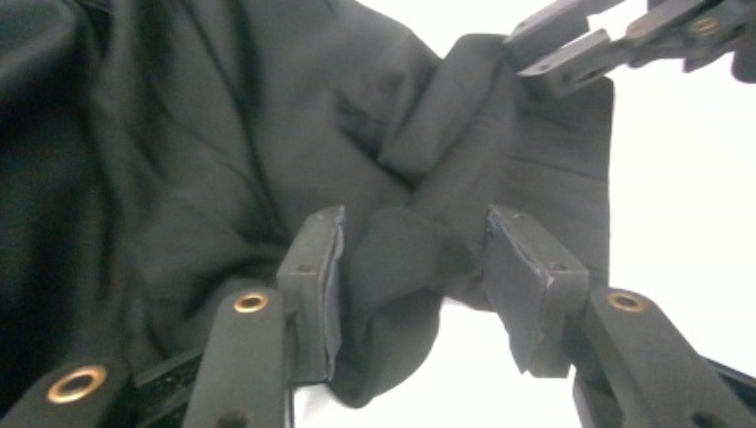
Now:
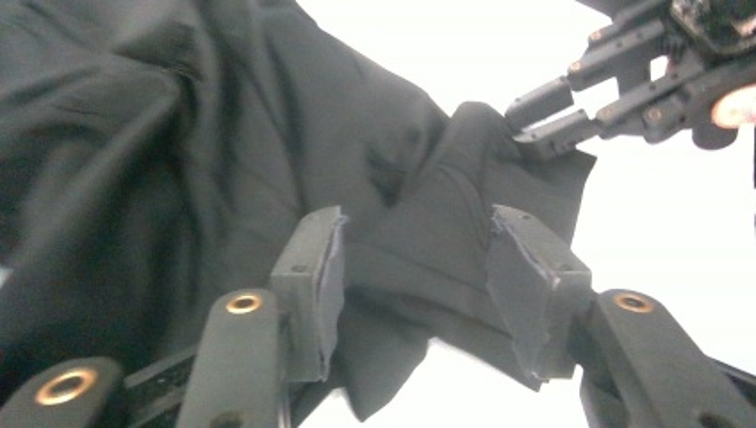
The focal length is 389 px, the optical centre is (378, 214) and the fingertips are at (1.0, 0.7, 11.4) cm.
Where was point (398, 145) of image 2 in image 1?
[376, 90]
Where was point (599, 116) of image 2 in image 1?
[628, 34]
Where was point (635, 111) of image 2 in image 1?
[675, 24]
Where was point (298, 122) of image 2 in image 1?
[251, 66]
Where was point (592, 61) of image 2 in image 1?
out of view
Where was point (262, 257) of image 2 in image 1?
[202, 234]
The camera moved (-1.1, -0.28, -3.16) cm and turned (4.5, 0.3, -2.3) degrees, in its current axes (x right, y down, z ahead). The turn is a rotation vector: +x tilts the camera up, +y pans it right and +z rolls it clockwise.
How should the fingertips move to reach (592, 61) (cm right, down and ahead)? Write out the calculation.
Same point in image 1: out of view, so can't triangulate
Depth ≈ 22.4 cm
Right of the camera ≈ 12.5 cm
Down from the camera ≈ -8.9 cm
From the fingertips = (right, down, depth) − fingertips = (12.5, -8.9, 22.4) − (1.0, 0.7, 11.4) = (11.5, -9.6, 11.0) cm
Would the fingertips close on that exact spot? no
